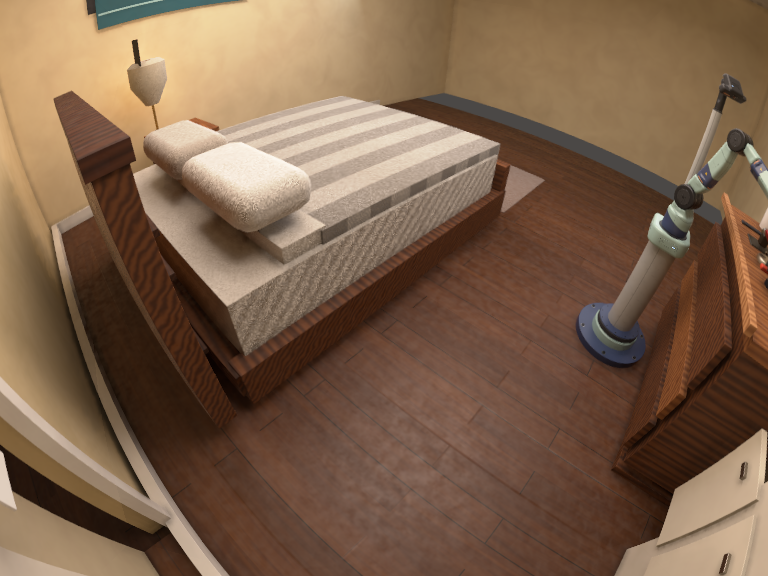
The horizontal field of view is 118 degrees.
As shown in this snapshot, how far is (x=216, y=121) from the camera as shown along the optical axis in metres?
3.278

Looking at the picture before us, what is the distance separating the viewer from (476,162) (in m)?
2.185

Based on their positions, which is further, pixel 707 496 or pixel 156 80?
pixel 156 80

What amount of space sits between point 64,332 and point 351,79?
4292 millimetres

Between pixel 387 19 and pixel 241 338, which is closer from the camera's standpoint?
pixel 241 338

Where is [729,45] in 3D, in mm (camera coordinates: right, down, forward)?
(4317, -3030, 2464)

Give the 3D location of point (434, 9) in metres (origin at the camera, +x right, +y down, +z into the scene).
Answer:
(0.778, -4.289, 4.585)

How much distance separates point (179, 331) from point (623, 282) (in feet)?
8.881

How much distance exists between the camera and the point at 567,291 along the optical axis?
2217 mm

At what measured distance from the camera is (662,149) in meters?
3.923

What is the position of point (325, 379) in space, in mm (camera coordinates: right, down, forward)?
(-273, 426, 1685)

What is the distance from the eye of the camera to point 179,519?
1.039 metres

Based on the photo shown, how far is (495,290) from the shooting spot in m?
2.189

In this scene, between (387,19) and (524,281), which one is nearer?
(524,281)

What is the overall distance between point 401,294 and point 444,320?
0.298m

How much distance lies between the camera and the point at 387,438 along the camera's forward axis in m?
1.483

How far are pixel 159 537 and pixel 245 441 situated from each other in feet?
1.898

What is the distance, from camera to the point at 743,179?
2933 mm

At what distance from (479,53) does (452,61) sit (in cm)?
55.1

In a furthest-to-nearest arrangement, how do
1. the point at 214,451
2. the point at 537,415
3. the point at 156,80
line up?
the point at 156,80 → the point at 537,415 → the point at 214,451

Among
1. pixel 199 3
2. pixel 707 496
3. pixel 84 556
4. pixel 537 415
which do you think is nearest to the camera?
pixel 84 556

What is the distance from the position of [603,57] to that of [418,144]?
399.8 cm

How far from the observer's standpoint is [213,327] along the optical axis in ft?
5.043
